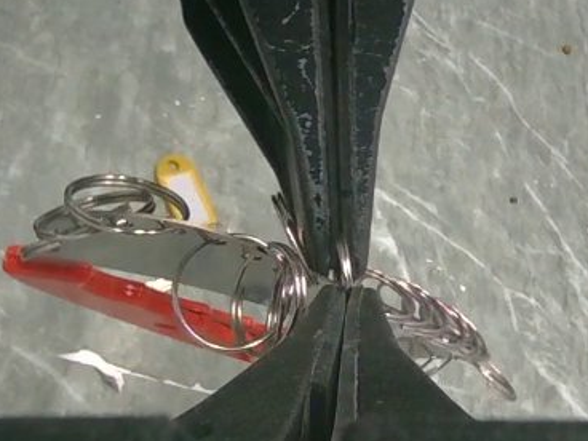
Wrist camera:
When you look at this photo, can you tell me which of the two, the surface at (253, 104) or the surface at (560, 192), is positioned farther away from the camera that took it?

the surface at (560, 192)

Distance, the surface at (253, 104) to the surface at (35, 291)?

21.7 centimeters

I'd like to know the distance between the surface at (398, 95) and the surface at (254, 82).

31.4 centimeters

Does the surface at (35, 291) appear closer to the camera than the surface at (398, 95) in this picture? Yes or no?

yes

